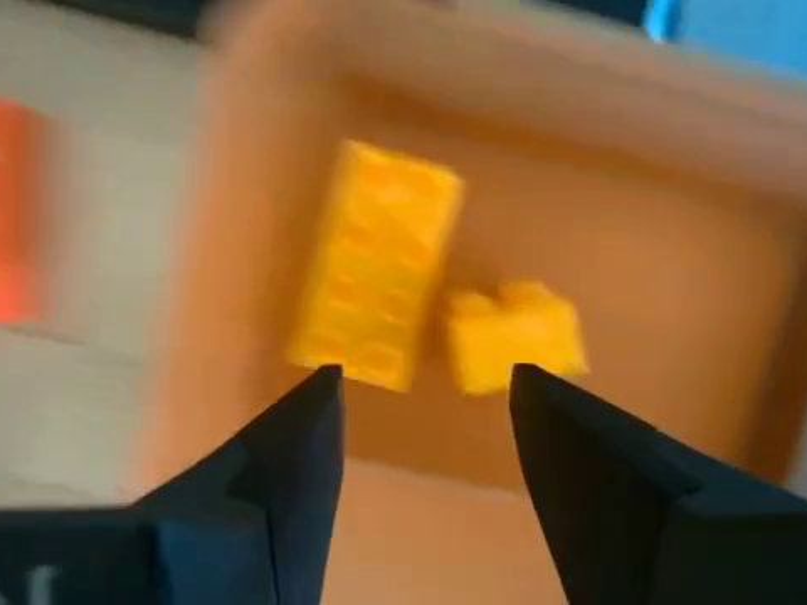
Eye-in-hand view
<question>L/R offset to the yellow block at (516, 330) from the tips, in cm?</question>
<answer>right: 2.9 cm</answer>
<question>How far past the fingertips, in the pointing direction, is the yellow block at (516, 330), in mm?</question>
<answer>57 mm</answer>
